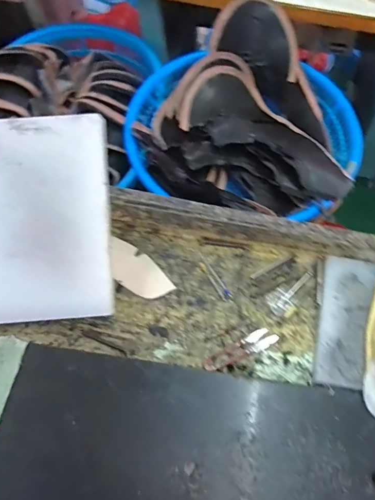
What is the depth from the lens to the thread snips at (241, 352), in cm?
58.6
